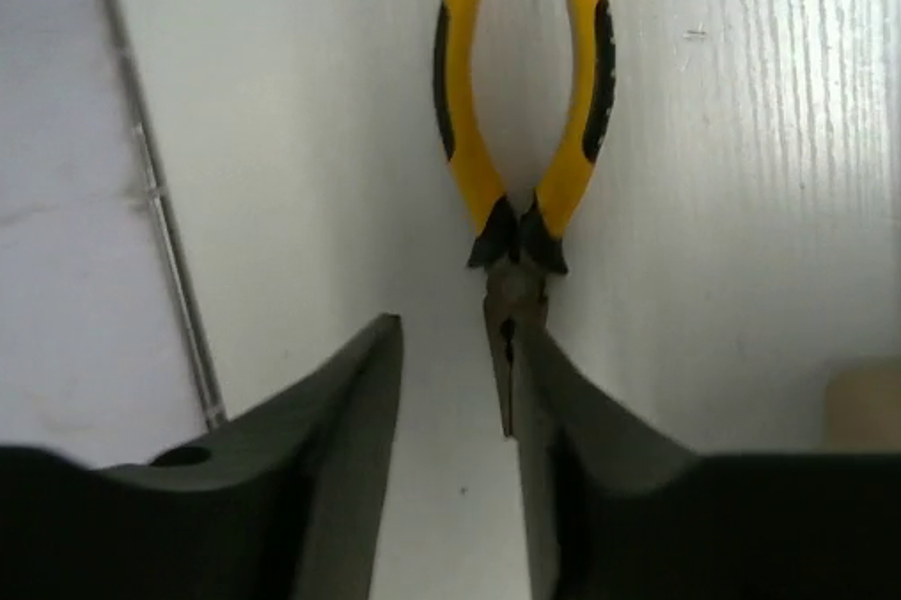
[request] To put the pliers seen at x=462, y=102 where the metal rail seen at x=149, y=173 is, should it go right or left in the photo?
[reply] Left.
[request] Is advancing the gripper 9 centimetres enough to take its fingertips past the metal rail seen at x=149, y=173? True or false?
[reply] False.
